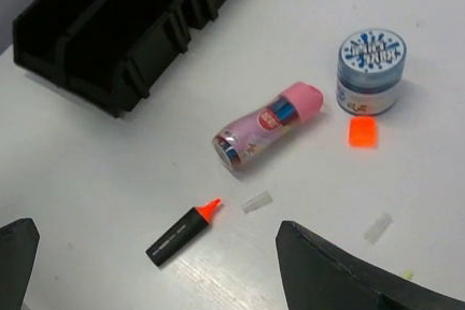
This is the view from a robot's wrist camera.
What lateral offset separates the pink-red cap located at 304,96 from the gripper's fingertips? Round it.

Right by 0.15 m.

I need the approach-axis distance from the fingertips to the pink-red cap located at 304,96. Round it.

0.29 m.

